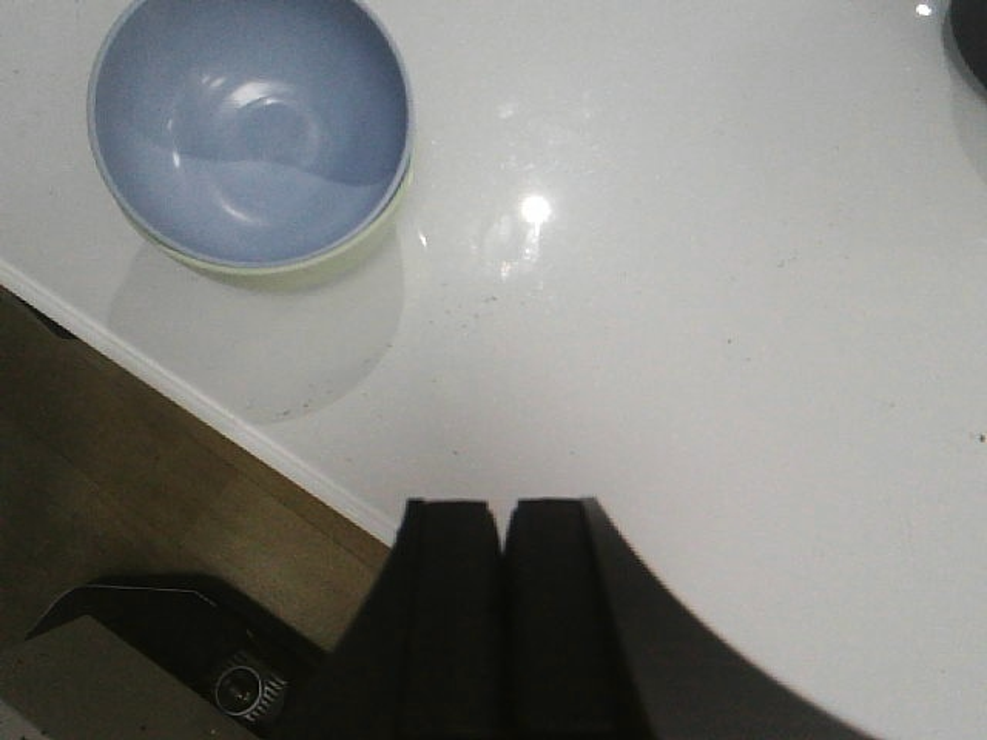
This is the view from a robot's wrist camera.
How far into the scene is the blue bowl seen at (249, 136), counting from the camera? Around 14.8 inches.
